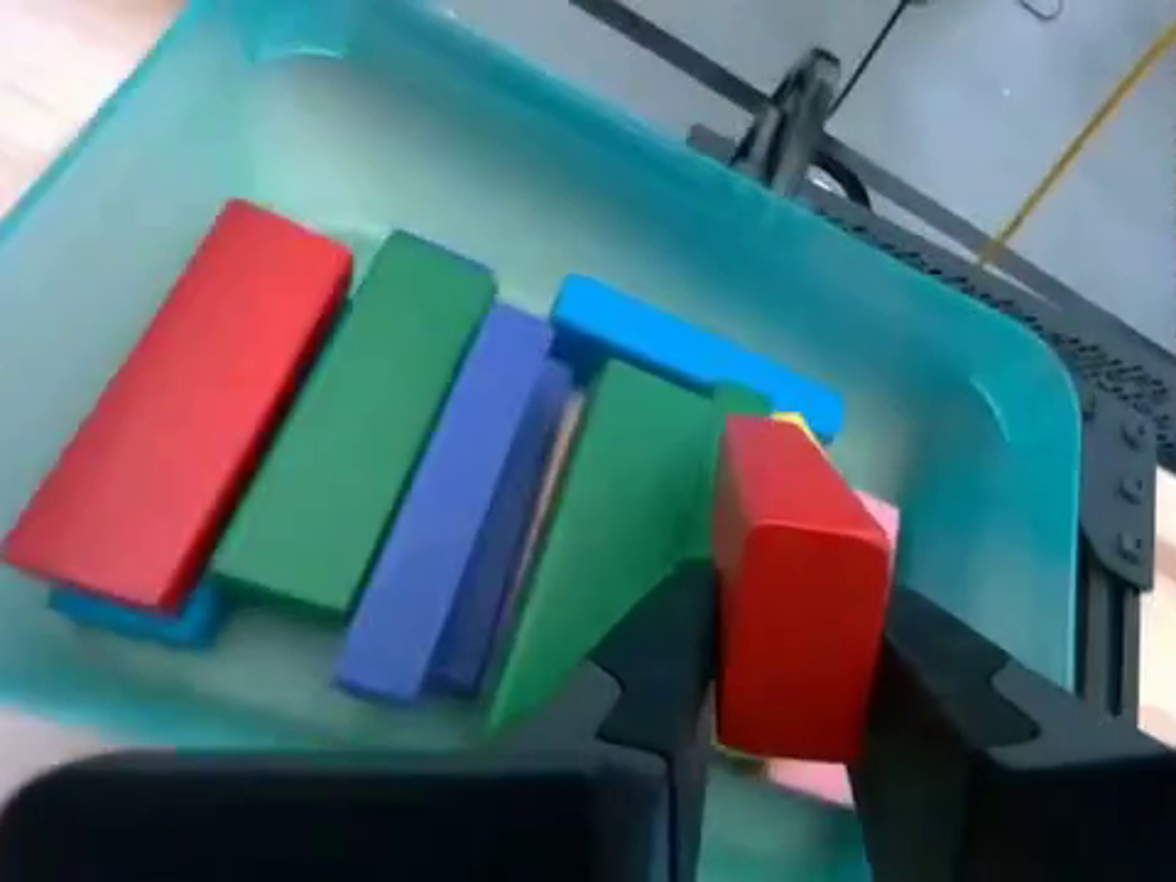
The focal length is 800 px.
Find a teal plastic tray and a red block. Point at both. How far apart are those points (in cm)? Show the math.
Teal plastic tray: at (329, 109), depth: about 15.6 cm
Red block: at (111, 535), depth: about 12.4 cm
Gap in the image plane: about 8.3 cm
Depth gap = 15.6 - 12.4 = 3.2 cm
Total distance = sqrt(gap in the image plane^2 + depth gap^2) = sqrt(8.3^2 + 3.2^2) = 8.9 cm
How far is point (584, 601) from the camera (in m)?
0.136
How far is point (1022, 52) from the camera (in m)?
2.025
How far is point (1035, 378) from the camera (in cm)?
18.2
